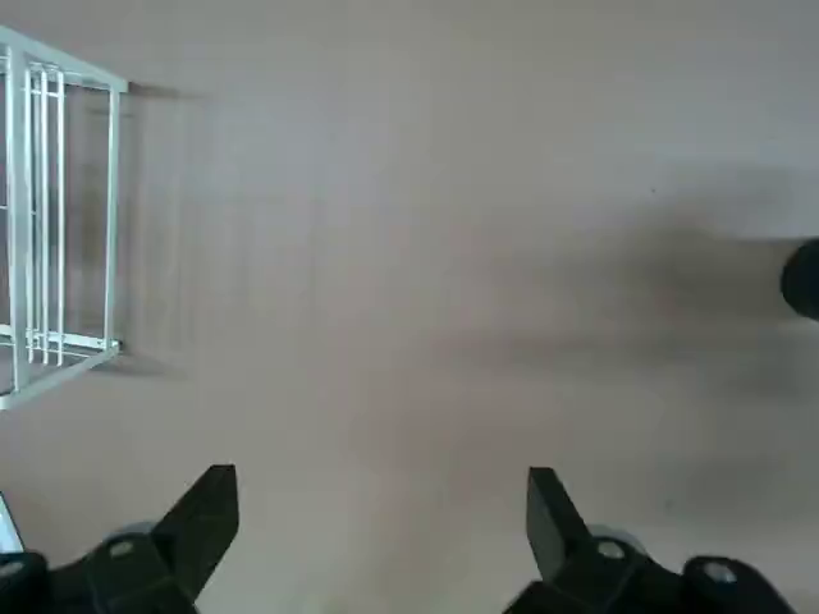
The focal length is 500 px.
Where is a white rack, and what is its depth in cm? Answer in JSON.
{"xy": [49, 354], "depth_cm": 59.0}
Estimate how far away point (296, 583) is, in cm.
66.1
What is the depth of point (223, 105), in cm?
54.6
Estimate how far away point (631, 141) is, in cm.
54.6
